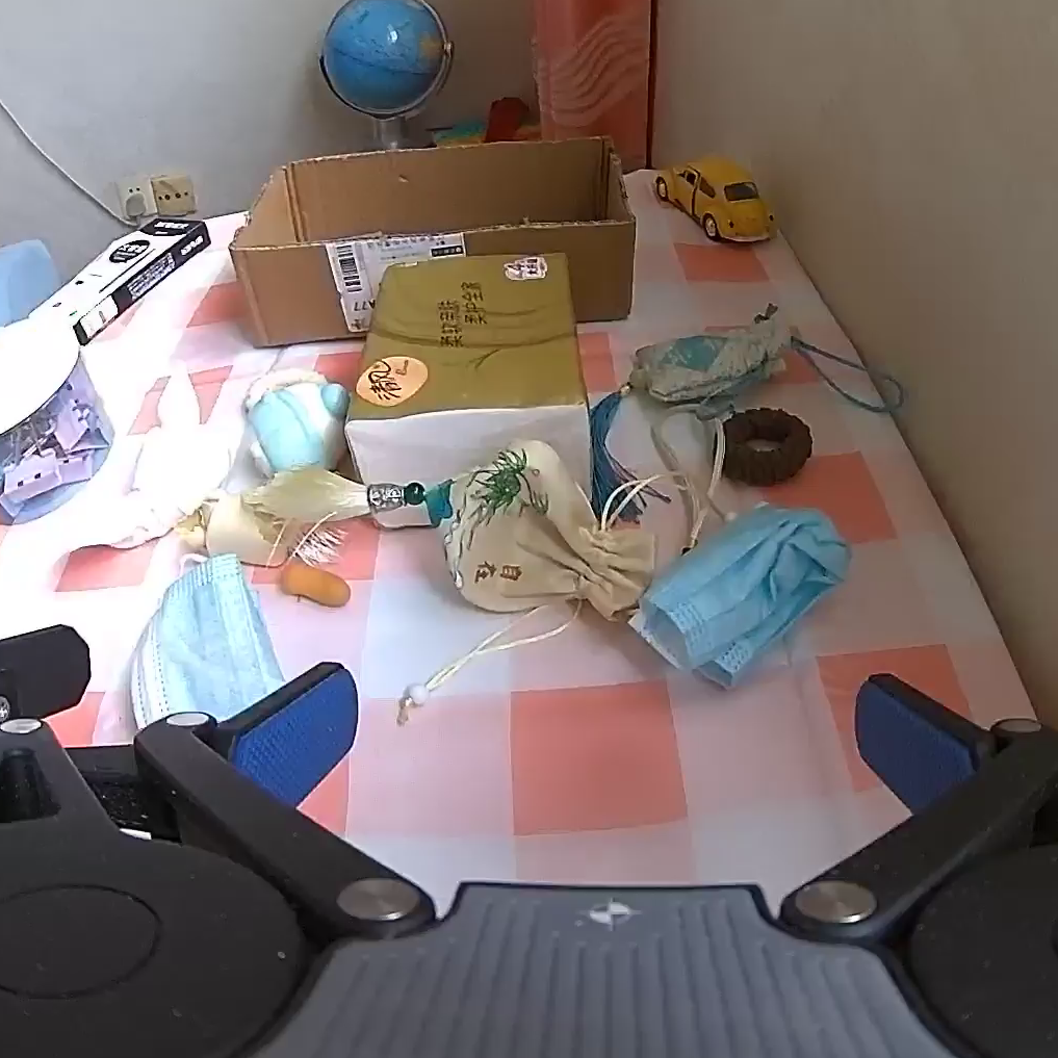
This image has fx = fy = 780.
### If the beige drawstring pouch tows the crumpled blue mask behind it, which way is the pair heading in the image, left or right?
Left

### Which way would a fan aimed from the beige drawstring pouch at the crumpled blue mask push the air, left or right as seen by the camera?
Right

